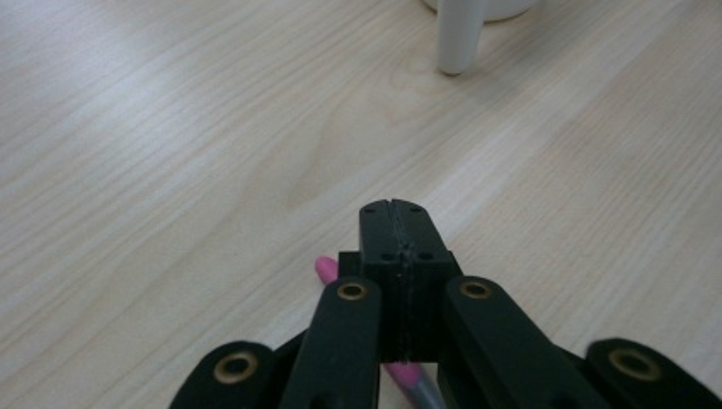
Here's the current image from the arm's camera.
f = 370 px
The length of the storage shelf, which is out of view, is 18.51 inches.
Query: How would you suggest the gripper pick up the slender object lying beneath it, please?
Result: I'd suggest opening the jaws, lining them up across its narrow width, and closing them gently near its middle.
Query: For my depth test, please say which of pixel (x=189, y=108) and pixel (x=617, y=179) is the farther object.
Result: pixel (x=189, y=108)
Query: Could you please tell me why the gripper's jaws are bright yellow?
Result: The gripper's jaws are actually black, not yellow.
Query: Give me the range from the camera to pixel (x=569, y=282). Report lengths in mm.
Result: 123 mm
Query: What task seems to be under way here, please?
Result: The gripper seems to be positioned over a slender object on the table, possibly to pick it up, though the exact task isn't certain.
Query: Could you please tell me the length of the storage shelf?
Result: 18.51 inches.
